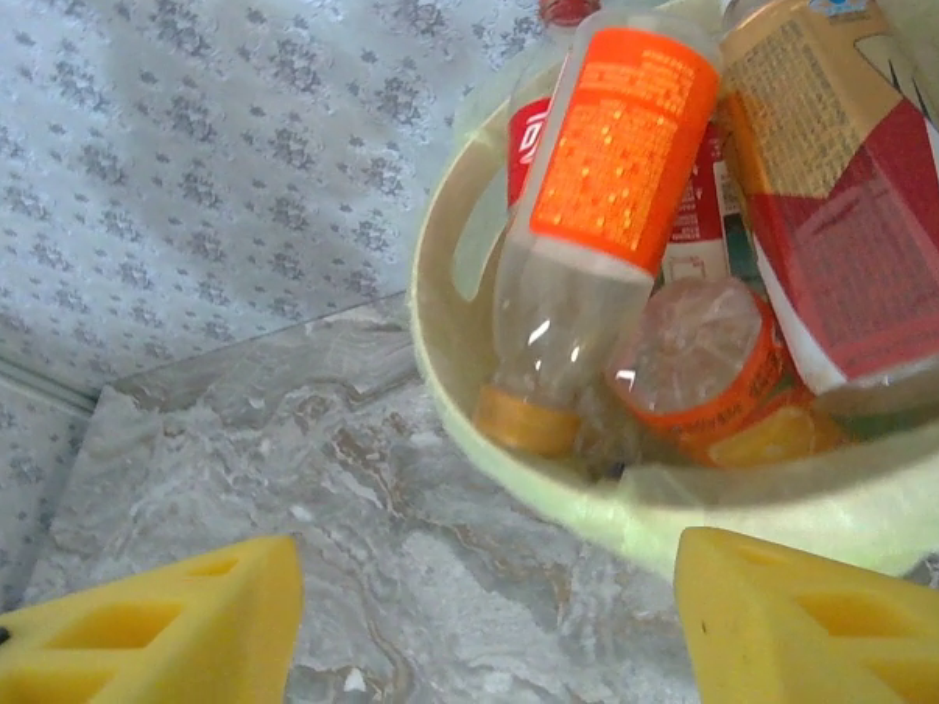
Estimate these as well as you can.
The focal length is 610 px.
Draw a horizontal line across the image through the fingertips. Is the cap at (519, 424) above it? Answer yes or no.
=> yes
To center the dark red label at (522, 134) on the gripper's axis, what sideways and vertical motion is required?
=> right by 19mm, then up by 34mm
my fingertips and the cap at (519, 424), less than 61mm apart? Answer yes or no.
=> no
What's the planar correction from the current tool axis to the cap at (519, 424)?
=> right by 13mm, then down by 49mm
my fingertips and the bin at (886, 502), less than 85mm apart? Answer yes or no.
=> no
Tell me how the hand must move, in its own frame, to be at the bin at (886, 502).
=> right by 105mm, then down by 36mm, then forward by 54mm
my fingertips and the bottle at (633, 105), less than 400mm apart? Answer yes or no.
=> yes
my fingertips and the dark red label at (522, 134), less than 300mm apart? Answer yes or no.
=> yes
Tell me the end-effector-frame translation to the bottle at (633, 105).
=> right by 50mm, then up by 54mm, then forward by 144mm
